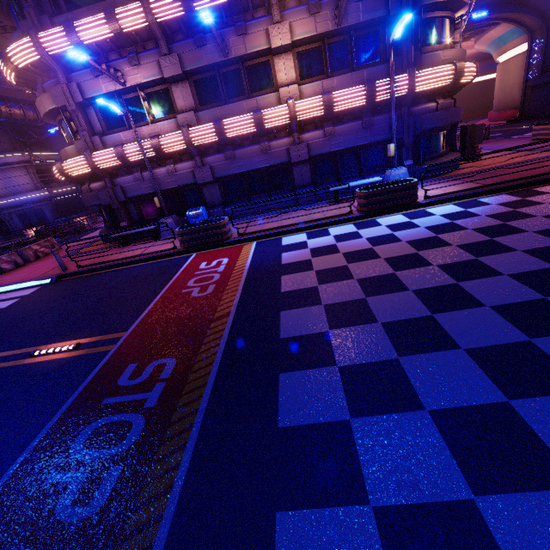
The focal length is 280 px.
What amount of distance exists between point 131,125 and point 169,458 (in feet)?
51.1

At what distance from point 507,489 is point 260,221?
40.4 feet

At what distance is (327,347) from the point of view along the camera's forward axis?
4.65m

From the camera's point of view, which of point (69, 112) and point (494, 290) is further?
point (69, 112)

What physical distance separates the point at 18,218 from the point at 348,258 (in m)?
44.0

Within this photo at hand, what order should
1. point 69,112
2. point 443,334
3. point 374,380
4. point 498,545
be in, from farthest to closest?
point 69,112, point 443,334, point 374,380, point 498,545

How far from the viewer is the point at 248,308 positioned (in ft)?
21.1

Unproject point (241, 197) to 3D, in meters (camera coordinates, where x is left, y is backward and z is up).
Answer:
(1.91, -15.46, 4.37)

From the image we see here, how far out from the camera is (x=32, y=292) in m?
11.4

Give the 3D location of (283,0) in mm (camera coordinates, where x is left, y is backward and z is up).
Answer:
(-334, -11234, 11217)

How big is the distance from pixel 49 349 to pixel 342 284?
7144 mm

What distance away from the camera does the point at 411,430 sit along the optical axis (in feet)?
10.3

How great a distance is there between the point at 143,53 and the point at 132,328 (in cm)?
1270

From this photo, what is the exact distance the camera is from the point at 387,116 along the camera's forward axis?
511 inches

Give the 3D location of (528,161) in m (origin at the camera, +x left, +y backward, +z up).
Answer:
(-11.99, -13.03, 5.40)

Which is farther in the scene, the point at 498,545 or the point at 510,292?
the point at 510,292

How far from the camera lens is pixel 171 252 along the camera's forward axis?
38.8 ft

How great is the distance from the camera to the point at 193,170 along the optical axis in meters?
14.1

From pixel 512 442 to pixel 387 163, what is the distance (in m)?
14.2

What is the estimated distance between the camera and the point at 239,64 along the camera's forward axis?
41.9ft

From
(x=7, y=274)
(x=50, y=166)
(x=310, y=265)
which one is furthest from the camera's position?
(x=50, y=166)

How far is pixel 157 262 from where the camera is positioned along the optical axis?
37.8 feet
